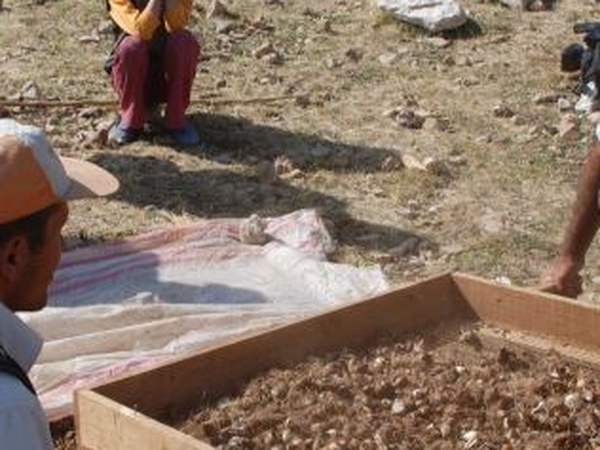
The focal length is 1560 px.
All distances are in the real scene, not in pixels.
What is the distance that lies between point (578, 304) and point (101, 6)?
193 inches

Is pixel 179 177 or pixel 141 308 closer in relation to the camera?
pixel 141 308

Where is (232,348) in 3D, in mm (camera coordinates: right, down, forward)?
(-172, 314, 3969)

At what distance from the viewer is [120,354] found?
4809mm

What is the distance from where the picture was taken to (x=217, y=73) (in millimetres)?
7554

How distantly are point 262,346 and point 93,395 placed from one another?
0.67m

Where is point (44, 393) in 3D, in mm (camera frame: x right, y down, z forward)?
(-742, 491, 4516)

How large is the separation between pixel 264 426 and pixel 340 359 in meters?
0.47

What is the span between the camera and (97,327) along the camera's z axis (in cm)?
492

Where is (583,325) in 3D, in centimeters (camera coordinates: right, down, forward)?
(75, 27, 416)

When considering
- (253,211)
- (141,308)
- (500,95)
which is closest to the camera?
(141,308)

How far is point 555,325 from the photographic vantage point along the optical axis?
13.9 feet

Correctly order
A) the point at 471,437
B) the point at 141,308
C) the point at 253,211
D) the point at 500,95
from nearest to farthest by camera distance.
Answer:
the point at 471,437 → the point at 141,308 → the point at 253,211 → the point at 500,95

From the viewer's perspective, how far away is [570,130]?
21.6 ft

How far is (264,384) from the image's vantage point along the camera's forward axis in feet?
12.9

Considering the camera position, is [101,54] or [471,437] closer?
[471,437]

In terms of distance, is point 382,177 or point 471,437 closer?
point 471,437

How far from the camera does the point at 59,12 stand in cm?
840

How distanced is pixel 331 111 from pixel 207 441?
11.6 ft

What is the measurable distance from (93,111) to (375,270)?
2172 mm

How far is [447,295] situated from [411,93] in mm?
2853

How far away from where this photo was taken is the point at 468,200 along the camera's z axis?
5996 mm

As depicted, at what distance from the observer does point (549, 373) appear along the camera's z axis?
4.02 m
